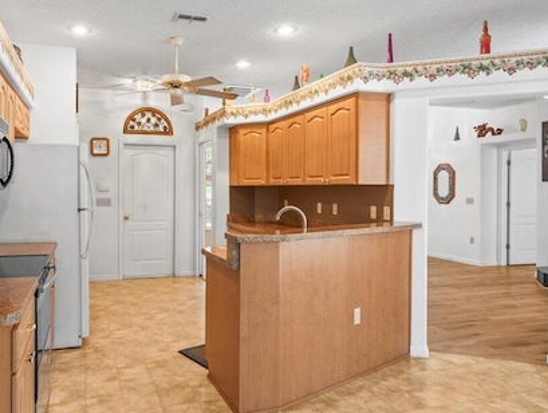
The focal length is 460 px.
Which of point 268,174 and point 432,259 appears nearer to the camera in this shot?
point 268,174

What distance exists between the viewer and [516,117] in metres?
7.50

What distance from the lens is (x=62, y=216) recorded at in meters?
3.67

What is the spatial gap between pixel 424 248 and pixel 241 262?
1.74m

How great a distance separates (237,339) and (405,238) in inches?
65.8

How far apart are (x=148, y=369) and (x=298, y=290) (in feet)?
4.25

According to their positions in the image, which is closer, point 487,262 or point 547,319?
point 547,319

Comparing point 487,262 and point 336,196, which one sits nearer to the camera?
point 336,196

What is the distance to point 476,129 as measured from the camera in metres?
8.08

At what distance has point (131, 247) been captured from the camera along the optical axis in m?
6.43

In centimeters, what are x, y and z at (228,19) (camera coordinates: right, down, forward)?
(-37, -153, 366)

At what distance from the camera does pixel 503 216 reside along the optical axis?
815 cm

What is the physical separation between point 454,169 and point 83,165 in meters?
6.79

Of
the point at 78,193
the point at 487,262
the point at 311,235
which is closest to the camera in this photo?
the point at 311,235

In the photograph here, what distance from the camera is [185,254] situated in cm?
670

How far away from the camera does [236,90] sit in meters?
6.37

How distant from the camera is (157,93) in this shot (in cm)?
637

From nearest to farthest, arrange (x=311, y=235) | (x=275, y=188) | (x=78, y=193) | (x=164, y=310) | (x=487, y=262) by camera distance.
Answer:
(x=311, y=235) → (x=78, y=193) → (x=164, y=310) → (x=275, y=188) → (x=487, y=262)

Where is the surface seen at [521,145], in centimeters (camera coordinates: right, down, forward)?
(390, -100, 788)

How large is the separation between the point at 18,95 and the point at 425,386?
3751mm

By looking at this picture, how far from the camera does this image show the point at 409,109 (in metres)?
3.85

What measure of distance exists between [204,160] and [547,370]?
4.51m

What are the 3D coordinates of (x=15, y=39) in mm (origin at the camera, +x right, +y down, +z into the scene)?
(-2424, -1567, 3977)
